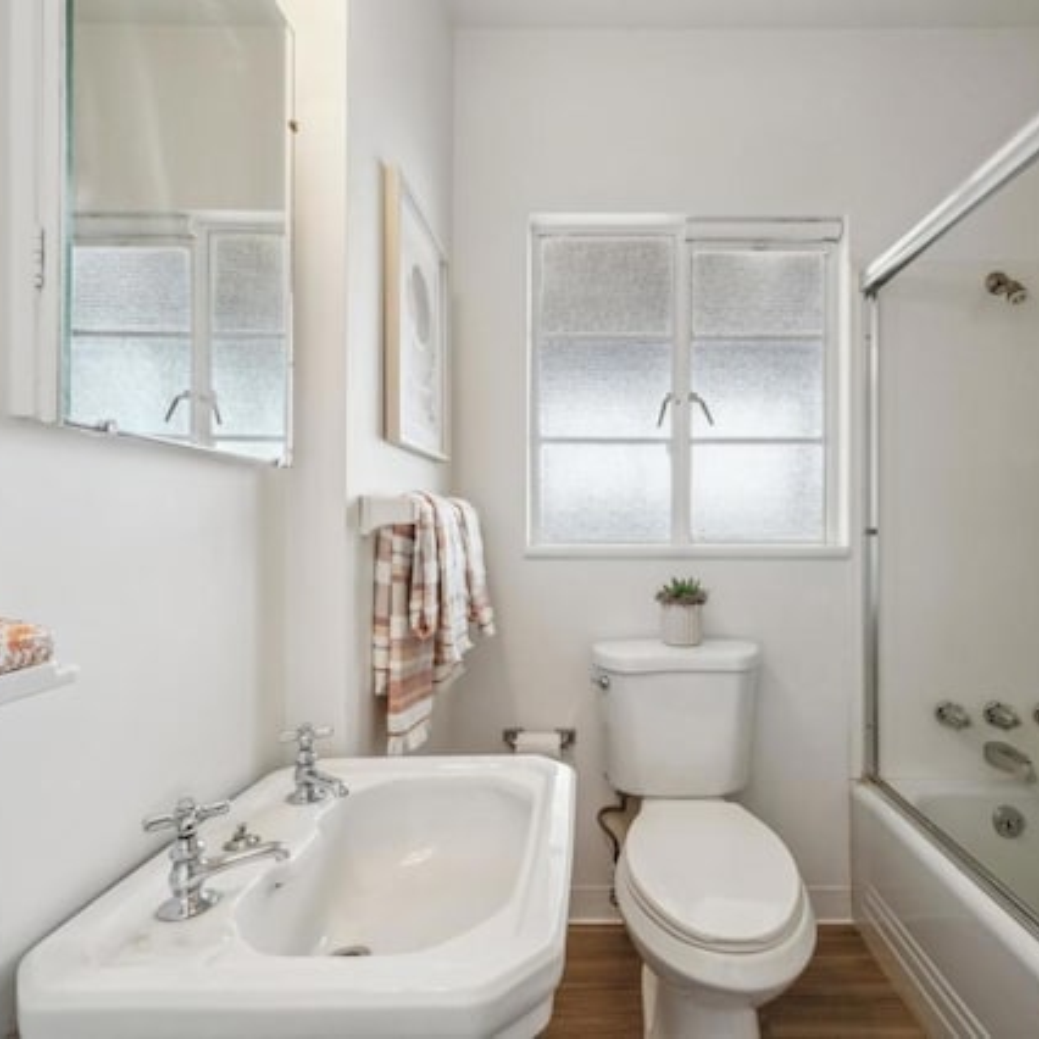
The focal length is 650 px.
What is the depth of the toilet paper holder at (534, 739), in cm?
176.1
